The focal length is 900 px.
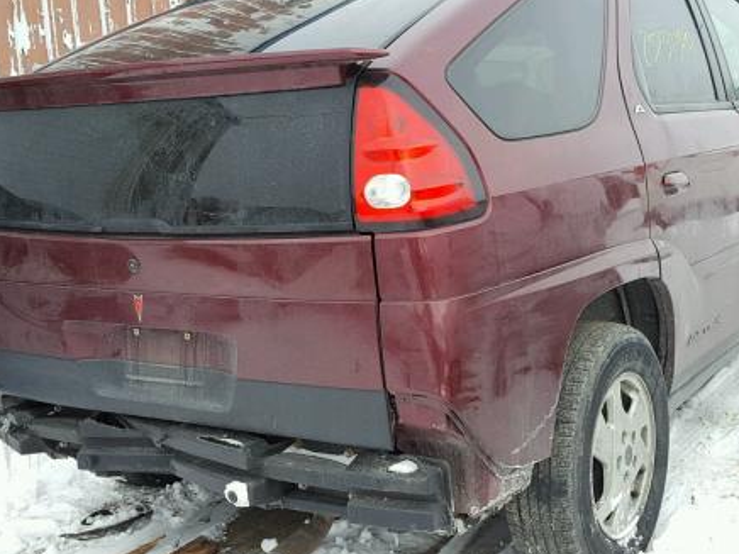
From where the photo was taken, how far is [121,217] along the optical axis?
91.1 inches

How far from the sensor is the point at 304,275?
2.06 meters

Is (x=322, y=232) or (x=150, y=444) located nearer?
(x=322, y=232)

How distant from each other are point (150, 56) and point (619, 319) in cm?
162

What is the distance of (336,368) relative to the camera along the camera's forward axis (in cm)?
208

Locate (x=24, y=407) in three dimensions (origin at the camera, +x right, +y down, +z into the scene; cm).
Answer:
(-104, 39, 277)

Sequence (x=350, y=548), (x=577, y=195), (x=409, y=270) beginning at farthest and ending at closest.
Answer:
(x=350, y=548) > (x=577, y=195) > (x=409, y=270)

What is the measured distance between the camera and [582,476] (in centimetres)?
237

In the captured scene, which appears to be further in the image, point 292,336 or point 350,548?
point 350,548

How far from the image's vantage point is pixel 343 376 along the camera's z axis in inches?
81.7

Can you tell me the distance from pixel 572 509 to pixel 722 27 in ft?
7.23

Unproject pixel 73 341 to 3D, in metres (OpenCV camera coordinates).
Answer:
(-0.80, 0.17, 2.48)

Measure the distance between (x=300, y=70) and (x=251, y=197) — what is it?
325 millimetres

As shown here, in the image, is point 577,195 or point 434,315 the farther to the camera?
point 577,195

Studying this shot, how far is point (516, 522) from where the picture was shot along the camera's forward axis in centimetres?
243

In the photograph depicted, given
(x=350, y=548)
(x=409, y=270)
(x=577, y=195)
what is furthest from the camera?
(x=350, y=548)

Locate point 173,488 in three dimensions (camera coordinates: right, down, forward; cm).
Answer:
(-72, 78, 339)

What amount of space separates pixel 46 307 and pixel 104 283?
0.26 metres

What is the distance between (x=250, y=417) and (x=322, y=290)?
0.40 m

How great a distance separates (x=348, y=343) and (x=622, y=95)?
1.19 meters

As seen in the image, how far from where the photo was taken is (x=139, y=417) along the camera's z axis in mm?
2481

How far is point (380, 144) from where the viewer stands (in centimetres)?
195

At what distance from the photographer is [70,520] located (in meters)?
3.16
